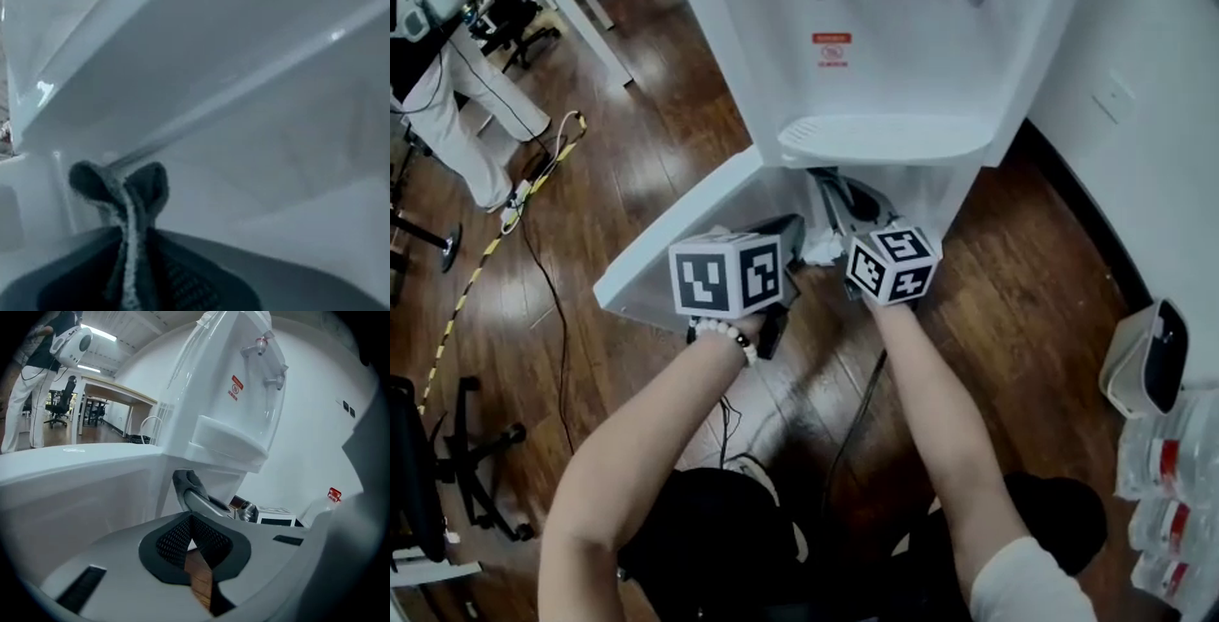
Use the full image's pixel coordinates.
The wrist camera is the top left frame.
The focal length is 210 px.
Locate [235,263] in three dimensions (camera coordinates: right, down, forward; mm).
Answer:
(17, 42, 82)

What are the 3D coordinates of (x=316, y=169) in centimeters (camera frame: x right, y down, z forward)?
(12.8, 1.7, 22.5)

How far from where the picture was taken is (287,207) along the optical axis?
0.24 meters

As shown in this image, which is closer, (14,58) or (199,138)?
(14,58)

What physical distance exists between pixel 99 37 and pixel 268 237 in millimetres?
258

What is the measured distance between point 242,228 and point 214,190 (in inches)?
2.21

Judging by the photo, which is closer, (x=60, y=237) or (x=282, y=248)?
(x=60, y=237)

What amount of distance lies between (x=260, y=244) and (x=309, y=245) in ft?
0.17

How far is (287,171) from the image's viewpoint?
9.30 inches

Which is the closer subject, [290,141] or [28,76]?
[28,76]

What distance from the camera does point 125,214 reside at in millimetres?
101

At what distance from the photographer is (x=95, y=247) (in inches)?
3.10

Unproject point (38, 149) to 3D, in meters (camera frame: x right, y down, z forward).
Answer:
(-0.107, -0.001, 0.122)

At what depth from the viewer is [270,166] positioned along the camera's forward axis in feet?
0.80

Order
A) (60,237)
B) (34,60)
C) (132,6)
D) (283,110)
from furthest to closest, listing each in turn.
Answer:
(283,110), (60,237), (34,60), (132,6)

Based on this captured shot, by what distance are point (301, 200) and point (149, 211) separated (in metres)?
0.19

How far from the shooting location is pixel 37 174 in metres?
0.12

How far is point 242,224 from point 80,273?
8.56 inches

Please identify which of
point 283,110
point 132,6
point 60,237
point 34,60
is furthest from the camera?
point 283,110

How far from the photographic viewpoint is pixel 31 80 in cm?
8.1

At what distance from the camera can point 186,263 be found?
8.2 centimetres

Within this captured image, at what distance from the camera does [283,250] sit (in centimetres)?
23.7

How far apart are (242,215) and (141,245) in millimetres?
182
